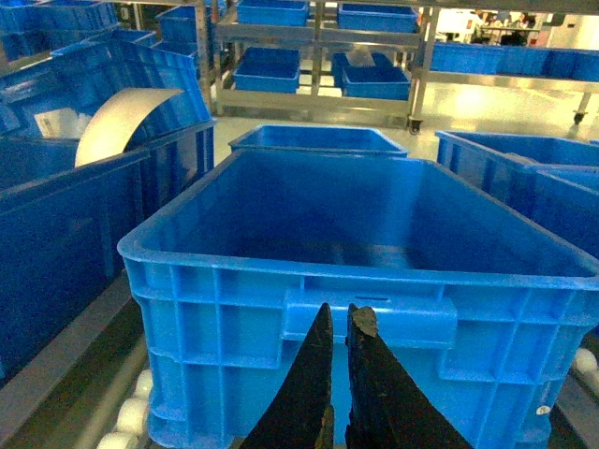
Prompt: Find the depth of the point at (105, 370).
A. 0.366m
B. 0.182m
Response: A.

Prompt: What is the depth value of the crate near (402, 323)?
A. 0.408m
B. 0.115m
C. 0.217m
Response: C.

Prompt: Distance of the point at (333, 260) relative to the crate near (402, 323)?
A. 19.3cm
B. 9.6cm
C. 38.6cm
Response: C.

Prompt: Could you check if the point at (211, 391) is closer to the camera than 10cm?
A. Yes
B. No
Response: B.

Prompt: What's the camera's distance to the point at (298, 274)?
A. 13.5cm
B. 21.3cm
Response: B.

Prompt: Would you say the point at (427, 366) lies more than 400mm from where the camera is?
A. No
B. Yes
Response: A.

